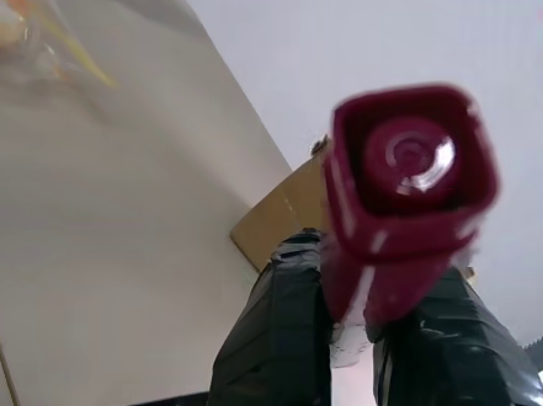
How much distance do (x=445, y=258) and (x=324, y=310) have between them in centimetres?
1.9

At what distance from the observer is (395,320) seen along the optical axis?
0.068 meters

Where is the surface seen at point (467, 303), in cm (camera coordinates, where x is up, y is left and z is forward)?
(-1.4, -2.7, 6.5)

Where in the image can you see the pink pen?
(405, 202)

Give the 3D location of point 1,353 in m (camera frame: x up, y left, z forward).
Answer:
(-0.063, 0.113, 0.207)

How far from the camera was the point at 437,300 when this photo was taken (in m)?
0.066

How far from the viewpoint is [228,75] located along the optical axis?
750 mm

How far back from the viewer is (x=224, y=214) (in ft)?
1.400

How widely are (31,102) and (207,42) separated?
46.8 centimetres

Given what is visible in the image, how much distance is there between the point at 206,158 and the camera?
47.1 centimetres

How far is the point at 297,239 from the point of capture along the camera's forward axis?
0.277 ft

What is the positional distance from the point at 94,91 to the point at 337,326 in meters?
0.369

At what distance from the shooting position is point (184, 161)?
17.05 inches

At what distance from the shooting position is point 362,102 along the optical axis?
5.8 centimetres

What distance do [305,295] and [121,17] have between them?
561mm
